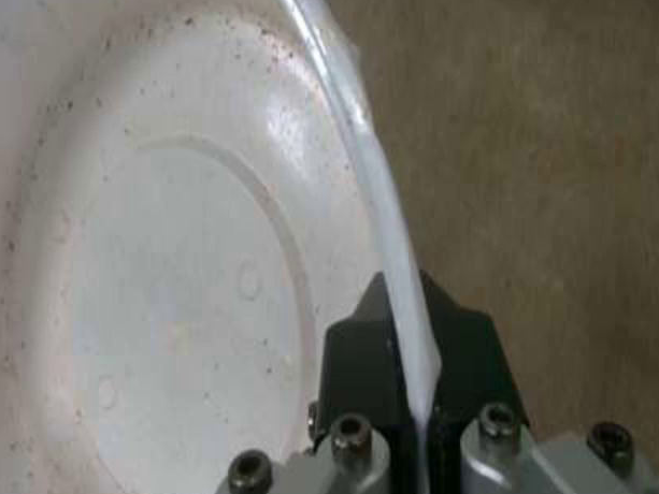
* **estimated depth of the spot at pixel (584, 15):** 24.9in
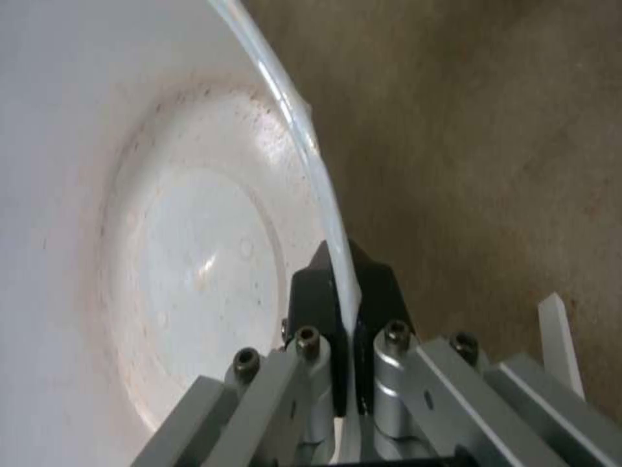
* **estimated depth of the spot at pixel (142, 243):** 8.4in
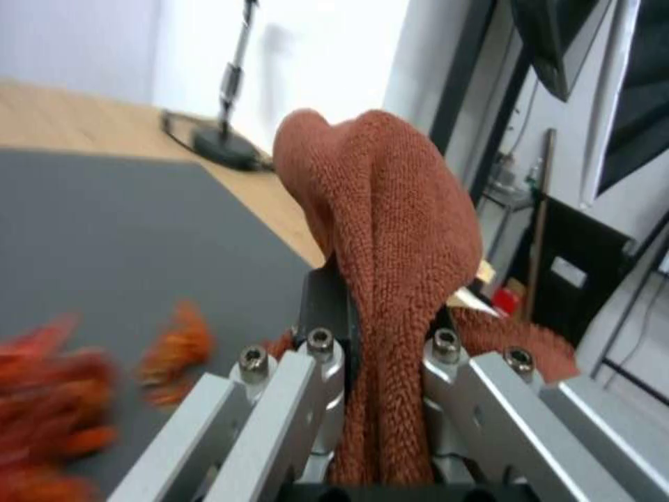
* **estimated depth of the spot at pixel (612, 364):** 82.4in
